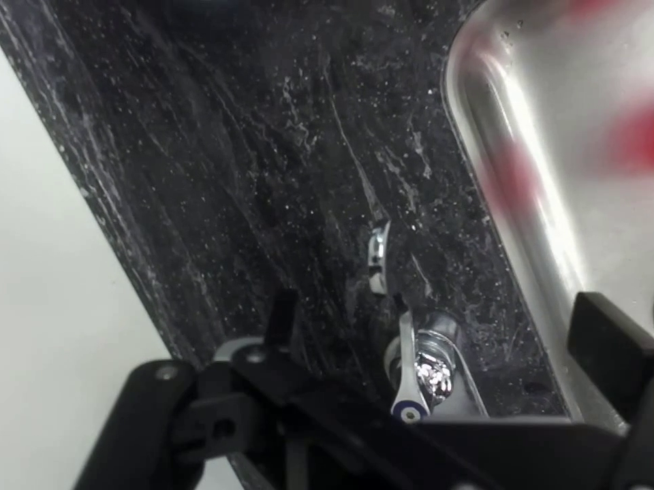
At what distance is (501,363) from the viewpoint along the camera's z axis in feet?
0.901

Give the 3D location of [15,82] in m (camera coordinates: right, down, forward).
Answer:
(-0.119, -0.063, 0.197)

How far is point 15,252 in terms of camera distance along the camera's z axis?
179mm

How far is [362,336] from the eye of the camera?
0.984 feet

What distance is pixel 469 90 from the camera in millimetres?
333

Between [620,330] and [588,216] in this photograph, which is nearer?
[620,330]

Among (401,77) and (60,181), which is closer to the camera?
(60,181)

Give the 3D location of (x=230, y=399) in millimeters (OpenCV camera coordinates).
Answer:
(-21, 34, 112)

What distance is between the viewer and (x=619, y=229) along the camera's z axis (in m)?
0.362

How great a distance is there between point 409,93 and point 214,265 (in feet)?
0.418

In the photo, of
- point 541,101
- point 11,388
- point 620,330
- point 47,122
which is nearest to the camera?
point 620,330

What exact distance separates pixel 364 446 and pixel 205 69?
25.0 cm

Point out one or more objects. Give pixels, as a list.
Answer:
- handle [409, 388]

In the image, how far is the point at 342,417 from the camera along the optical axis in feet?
0.286

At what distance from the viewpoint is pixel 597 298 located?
0.146 metres

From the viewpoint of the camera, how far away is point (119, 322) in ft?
0.673

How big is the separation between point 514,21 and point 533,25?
14 mm

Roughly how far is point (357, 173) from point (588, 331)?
15.2cm
